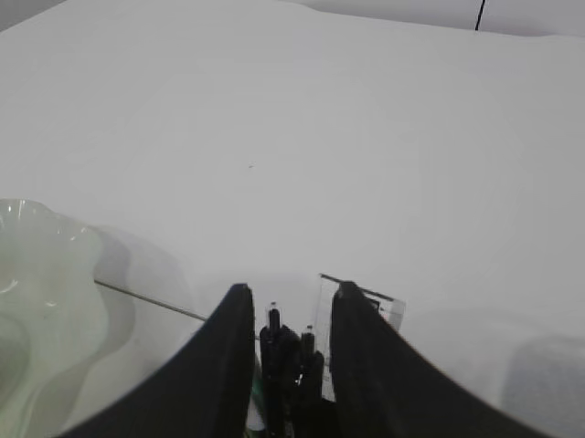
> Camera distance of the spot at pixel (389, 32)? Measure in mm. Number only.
669
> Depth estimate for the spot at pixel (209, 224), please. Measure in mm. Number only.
389
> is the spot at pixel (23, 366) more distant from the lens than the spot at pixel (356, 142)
No
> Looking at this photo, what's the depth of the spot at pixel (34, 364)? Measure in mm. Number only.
293
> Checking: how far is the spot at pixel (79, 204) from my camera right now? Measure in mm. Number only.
412
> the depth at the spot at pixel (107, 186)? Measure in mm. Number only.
429
